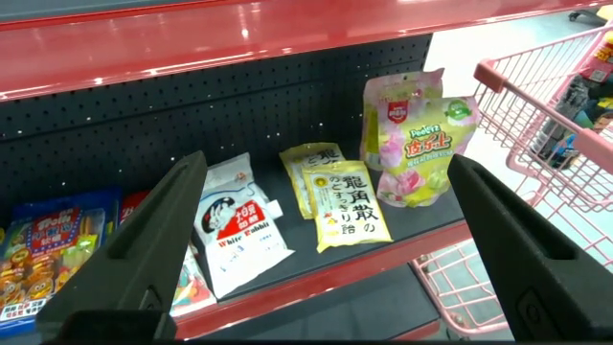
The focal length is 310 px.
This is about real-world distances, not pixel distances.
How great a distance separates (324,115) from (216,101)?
0.228 m

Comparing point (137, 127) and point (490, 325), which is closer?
point (137, 127)

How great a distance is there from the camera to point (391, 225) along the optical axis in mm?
575

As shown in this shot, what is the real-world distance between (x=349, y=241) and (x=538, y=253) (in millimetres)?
463

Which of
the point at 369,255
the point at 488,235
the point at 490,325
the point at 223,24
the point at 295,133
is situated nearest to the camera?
the point at 488,235

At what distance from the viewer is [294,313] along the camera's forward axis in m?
0.843

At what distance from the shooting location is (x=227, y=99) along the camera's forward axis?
59.0cm

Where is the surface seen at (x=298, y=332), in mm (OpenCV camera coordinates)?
(-22, 401, 816)

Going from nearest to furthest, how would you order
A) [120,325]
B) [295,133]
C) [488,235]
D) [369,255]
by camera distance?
[120,325], [488,235], [369,255], [295,133]

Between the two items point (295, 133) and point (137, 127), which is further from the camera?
point (295, 133)

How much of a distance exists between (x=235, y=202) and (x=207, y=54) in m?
0.371

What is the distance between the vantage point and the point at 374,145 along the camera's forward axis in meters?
0.613

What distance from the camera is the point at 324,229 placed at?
21.32 inches

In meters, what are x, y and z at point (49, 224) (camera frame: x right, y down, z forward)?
(-0.436, 0.080, 0.530)

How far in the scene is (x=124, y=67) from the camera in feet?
0.634

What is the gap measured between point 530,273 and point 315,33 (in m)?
0.193

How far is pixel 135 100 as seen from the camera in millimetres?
536

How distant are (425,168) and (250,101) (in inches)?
13.70

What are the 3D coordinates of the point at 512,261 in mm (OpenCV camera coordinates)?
(59, 24, 89)

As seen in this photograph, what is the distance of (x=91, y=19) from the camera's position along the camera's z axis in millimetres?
183

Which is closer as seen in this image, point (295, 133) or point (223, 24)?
point (223, 24)

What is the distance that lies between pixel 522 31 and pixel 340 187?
262.6cm

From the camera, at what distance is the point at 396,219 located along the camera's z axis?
584 mm
